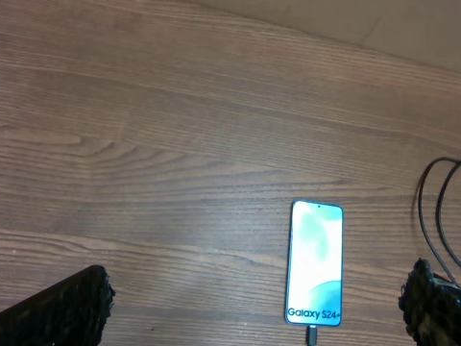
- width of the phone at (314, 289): 8 centimetres.
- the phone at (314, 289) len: 16 centimetres.
